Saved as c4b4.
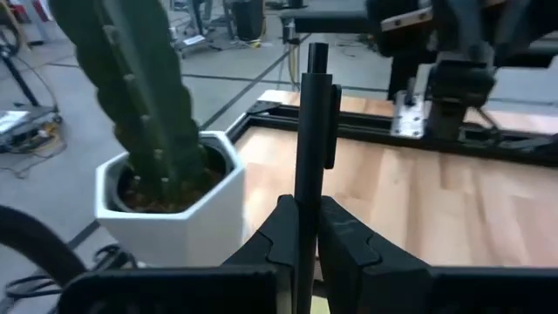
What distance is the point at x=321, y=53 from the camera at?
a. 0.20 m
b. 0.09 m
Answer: b
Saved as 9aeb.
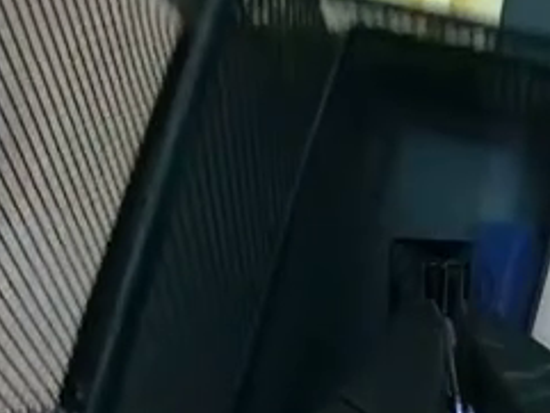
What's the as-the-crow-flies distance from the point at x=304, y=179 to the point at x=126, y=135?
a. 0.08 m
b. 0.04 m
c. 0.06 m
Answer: c
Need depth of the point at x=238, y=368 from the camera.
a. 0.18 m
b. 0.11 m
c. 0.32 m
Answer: a
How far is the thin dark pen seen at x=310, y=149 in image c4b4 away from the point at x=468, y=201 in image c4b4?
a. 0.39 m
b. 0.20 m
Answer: a
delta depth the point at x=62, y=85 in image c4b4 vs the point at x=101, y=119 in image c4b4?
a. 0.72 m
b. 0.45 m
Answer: a
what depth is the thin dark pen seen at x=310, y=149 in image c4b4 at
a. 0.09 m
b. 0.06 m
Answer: a
